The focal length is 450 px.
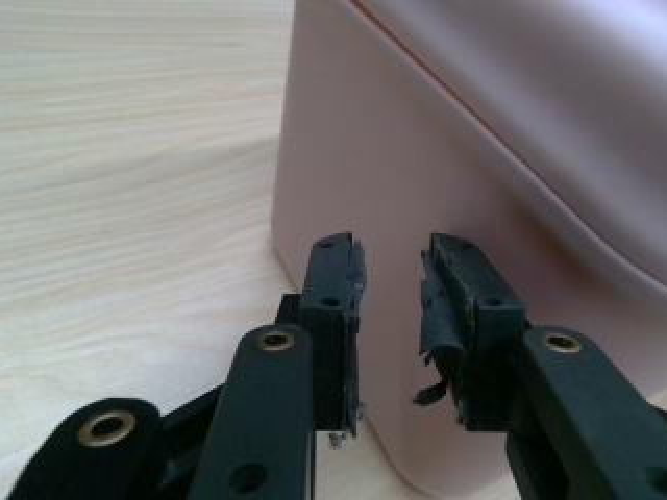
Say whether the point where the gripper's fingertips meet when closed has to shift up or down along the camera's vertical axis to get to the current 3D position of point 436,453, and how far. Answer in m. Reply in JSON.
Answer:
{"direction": "down", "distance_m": 0.054}

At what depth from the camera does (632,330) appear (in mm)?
74

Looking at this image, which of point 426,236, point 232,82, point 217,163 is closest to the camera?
point 426,236

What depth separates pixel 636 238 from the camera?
68 millimetres

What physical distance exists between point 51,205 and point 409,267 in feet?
0.593

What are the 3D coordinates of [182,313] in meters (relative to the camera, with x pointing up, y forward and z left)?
(-0.026, 0.190, 0.062)

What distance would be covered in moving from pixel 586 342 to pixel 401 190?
0.180 feet

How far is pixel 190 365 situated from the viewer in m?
0.176

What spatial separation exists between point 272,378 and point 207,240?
164 millimetres

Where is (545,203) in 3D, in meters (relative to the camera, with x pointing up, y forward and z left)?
(0.008, 0.075, -0.036)

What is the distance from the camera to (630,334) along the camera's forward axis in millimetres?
75

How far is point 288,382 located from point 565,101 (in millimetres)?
62

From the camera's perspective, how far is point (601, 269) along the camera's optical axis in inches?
2.81

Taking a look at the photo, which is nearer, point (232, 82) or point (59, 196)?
point (59, 196)

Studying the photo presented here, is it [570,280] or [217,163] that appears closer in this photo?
[570,280]

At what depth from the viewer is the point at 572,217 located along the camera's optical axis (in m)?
0.072

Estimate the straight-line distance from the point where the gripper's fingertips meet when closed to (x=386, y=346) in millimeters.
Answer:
39

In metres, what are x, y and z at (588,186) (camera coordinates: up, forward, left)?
(0.010, 0.070, -0.041)

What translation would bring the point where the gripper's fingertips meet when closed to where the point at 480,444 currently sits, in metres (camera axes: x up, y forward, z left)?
(-0.043, 0.002, -0.023)

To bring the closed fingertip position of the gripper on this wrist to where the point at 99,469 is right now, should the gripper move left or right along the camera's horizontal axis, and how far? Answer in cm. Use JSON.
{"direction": "left", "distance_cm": 4.3}

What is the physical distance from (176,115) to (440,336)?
0.817 ft

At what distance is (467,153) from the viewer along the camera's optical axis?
86mm

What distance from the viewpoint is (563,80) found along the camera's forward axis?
0.072m

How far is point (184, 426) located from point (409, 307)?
0.073m

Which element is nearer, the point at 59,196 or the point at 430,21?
the point at 430,21

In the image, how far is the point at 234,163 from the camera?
259mm

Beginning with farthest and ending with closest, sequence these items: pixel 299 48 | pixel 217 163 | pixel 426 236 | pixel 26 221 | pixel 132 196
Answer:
pixel 217 163
pixel 132 196
pixel 26 221
pixel 299 48
pixel 426 236
